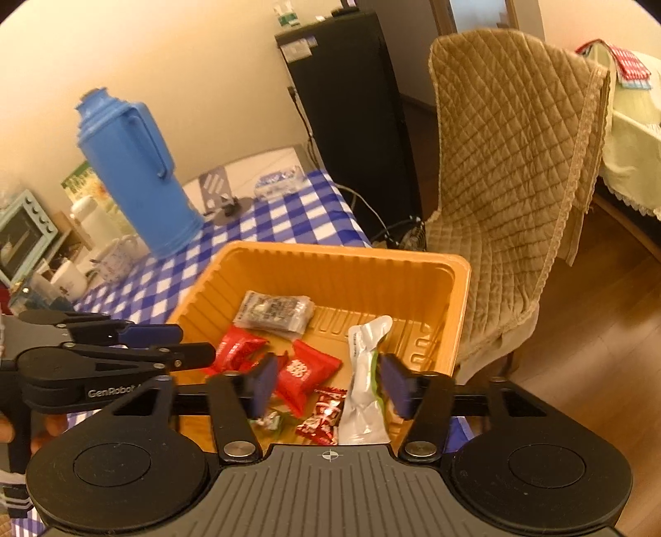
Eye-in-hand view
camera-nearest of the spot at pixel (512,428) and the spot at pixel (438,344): the spot at pixel (512,428)
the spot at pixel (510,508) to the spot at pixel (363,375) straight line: 0.209 m
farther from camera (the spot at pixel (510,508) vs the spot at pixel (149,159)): the spot at pixel (149,159)
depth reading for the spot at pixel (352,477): 0.050 m
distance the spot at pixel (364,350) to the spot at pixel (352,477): 0.209 m
